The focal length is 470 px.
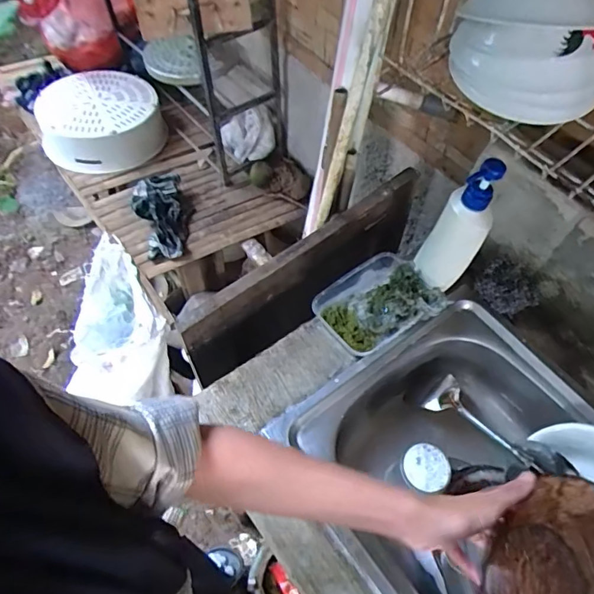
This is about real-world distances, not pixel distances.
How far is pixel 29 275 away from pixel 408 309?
175.5cm

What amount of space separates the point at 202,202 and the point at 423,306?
2.249ft

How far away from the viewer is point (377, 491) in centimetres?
38.6

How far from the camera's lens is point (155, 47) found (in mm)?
1159

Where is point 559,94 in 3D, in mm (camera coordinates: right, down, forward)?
(272, -209, 485)

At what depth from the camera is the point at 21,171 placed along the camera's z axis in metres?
2.127

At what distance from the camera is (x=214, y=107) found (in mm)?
1064

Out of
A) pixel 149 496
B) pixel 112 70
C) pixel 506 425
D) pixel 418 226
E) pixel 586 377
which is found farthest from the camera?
pixel 112 70

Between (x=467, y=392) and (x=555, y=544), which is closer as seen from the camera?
(x=555, y=544)

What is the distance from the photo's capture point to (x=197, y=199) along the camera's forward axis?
1169 millimetres

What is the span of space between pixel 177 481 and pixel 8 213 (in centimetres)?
212.7

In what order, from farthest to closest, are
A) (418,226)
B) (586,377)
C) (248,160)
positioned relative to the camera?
1. (248,160)
2. (418,226)
3. (586,377)

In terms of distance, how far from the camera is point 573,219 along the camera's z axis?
1.998 feet

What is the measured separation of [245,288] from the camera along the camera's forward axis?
2.274 feet

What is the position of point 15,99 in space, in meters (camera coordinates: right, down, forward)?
(-0.830, -0.584, 1.381)

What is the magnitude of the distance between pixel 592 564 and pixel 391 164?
0.791m

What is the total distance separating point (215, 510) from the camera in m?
1.312

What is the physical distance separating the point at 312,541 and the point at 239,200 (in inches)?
32.83

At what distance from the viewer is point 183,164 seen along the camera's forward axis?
125.4 cm

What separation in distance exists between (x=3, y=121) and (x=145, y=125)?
1.700 metres

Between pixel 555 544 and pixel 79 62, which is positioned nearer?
pixel 555 544

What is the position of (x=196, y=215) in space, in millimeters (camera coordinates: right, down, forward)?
(-243, -196, 1127)

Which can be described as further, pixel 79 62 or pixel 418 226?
pixel 79 62
